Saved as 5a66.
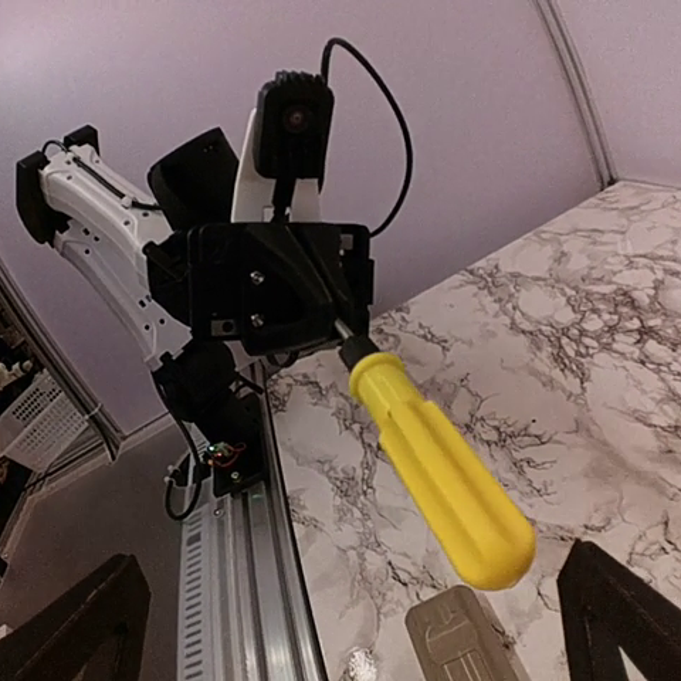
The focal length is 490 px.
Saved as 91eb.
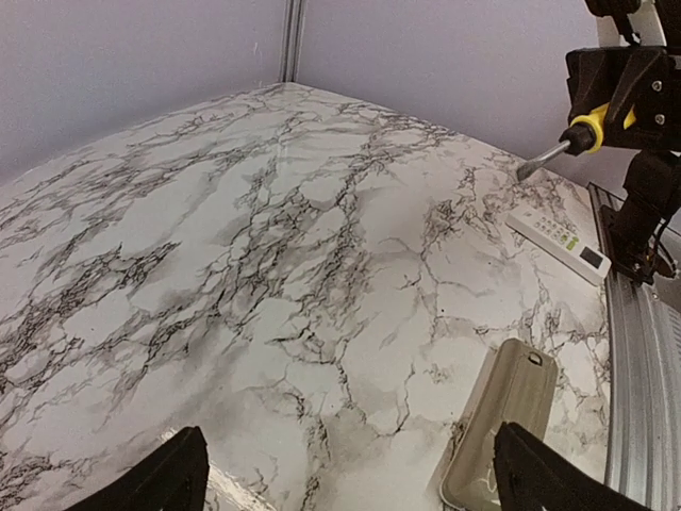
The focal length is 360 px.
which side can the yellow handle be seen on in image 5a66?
right

